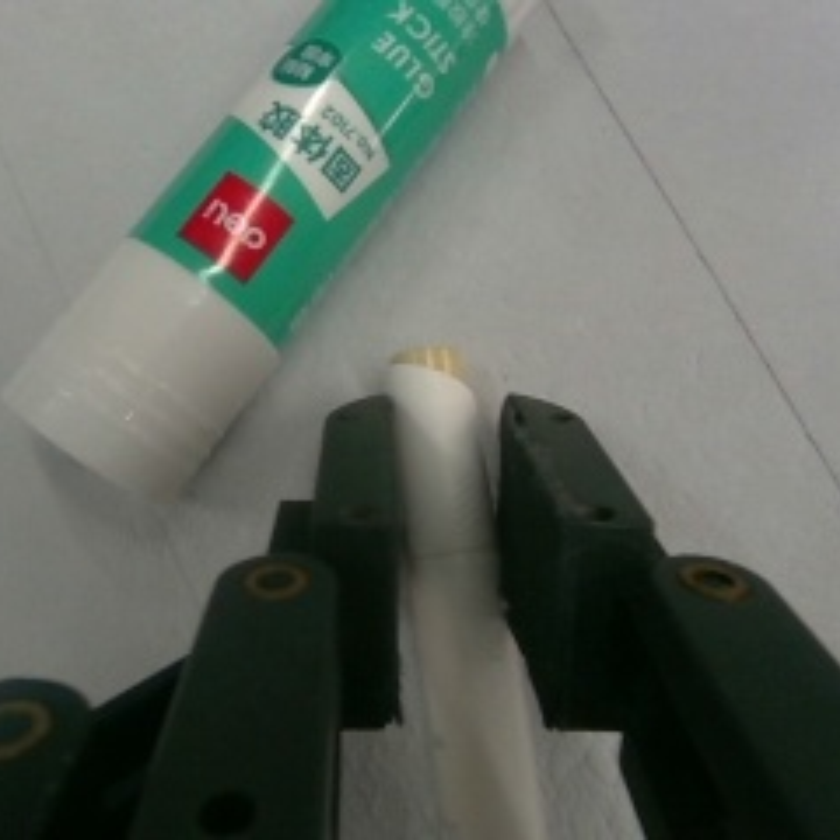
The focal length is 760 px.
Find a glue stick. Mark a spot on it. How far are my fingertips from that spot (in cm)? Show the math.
Where the fingertips would meet: at (440, 463), depth ~ 11.2 cm
Glue stick: at (152, 362), depth ~ 8.9 cm
Forward = object depth - fingertip depth = 8.9 - 11.2 = -2.3 cm
Right of the fingertips ~ -3.6 cm
Down from the fingertips ~ -1.3 cm
Straight-line distance = sqrt(forward**2 + right**2 + down**2) = sqrt((-2.3)**2 + (-3.6)**2 + (-1.3)**2) = 4.5 cm
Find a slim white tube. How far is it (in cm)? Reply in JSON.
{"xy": [477, 708], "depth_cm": 8.6}
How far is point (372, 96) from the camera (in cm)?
9.7
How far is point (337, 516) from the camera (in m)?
0.07
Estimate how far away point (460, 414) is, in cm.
9.4
